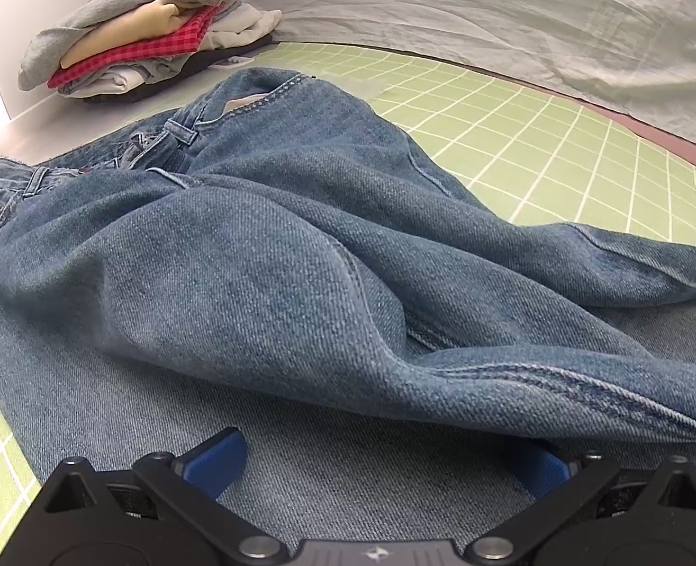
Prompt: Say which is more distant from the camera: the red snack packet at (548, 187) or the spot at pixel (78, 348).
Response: The camera can't see the red snack packet from here.

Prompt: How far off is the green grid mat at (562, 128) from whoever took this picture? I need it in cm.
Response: Its depth is about 33.5cm.

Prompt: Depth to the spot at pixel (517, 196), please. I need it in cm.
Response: It's about 25.1cm away.

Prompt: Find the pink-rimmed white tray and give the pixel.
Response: This photo doesn't show any pink-rimmed white tray.

